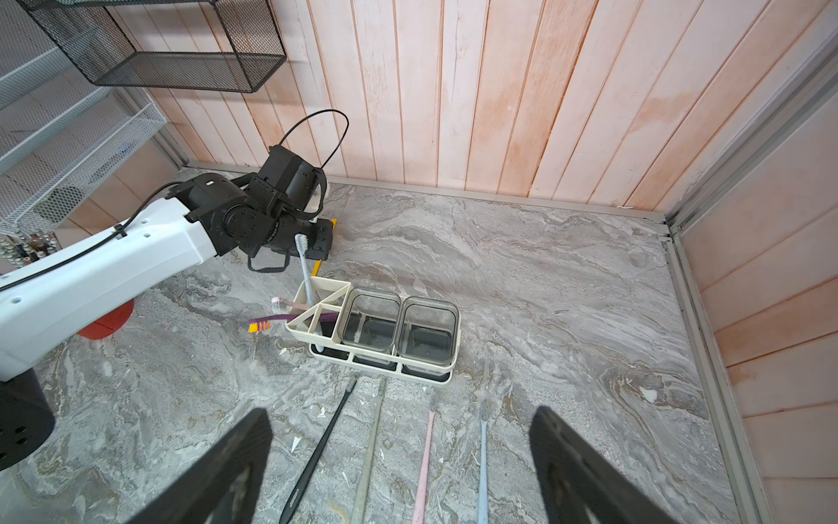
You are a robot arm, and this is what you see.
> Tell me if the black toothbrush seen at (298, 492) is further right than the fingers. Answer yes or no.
No.
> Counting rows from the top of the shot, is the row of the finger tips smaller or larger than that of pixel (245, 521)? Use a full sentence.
The row number is smaller for the finger tips.
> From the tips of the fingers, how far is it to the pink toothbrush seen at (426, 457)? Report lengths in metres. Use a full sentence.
The separation between the fingertips and the pink toothbrush seen at (426, 457) measures 0.364 m.
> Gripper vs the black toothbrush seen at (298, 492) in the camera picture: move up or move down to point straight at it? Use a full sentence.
In the camera picture, the vertical way to aim at the black toothbrush seen at (298, 492) is down.
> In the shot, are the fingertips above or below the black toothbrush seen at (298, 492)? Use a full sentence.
In the shot, the fingertips are above the black toothbrush seen at (298, 492).
